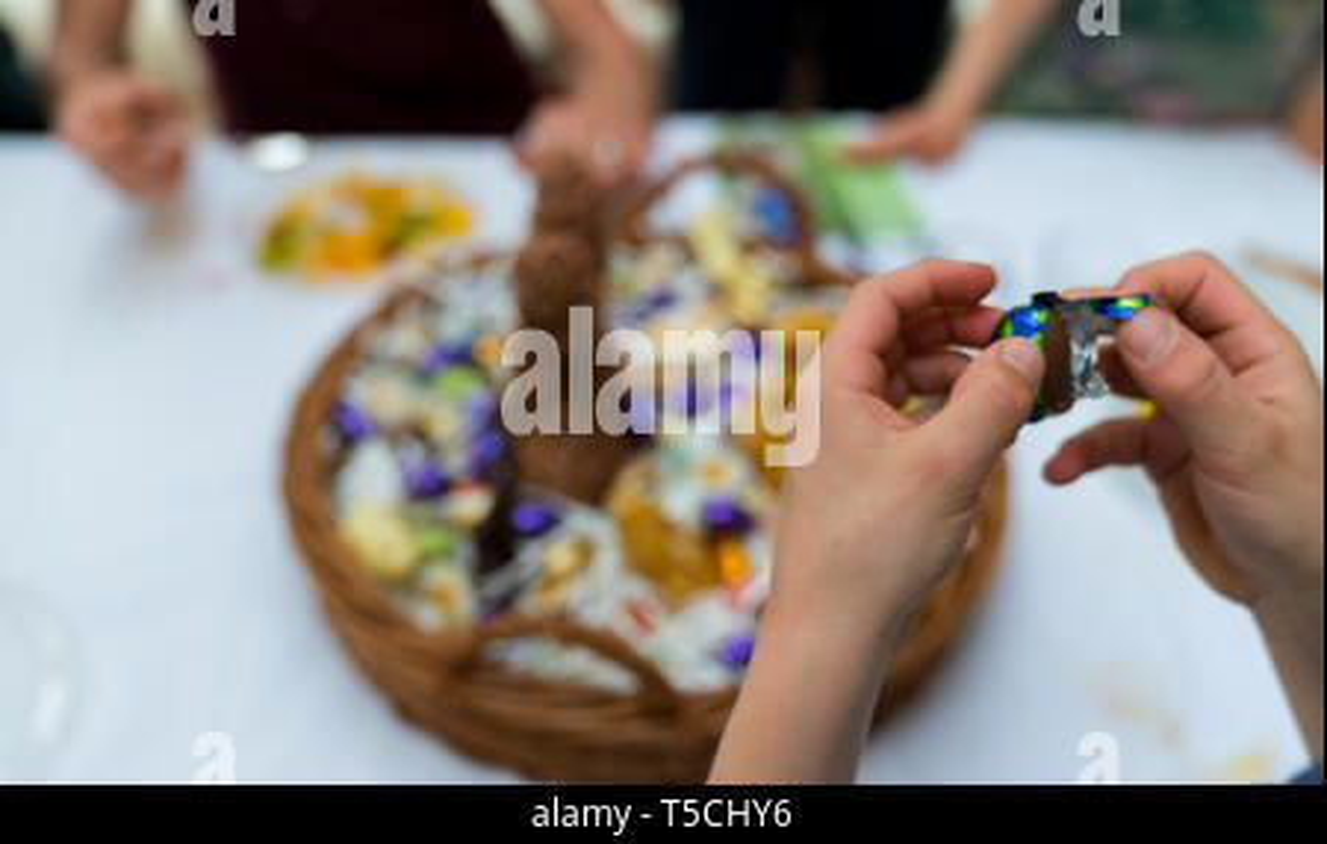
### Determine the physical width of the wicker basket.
39.1 cm

